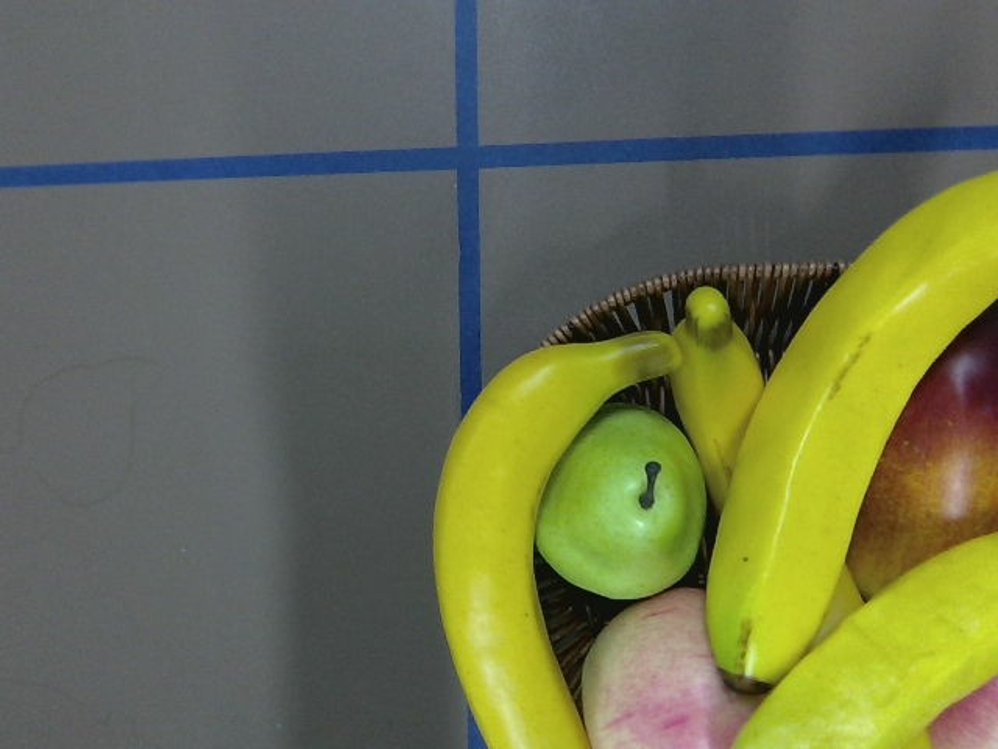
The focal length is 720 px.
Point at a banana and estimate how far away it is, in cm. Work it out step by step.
Location: (839, 386)
Edges: (714, 652), (967, 181)
Apparent size = √((967 - 714)² + (652 - 181)²) = 535 px
True size ≈ 17.9 cm
Distance = focal length · true size / apparent size = 720 · 17.9 / 535 = 24.1 cm
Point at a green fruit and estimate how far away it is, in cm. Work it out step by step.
Location: (621, 514)
Edges: (594, 592), (661, 414)
Apparent size = √((661 - 594)² + (592 - 414)²) = 190 px
True size ≈ 7.4 cm
Distance = focal length · true size / apparent size = 720 · 7.4 / 190 = 28.0 cm
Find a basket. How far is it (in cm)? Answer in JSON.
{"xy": [771, 295], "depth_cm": 28.6}
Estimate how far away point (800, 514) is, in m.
0.241
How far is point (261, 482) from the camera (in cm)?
35.1
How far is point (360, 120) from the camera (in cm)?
33.4
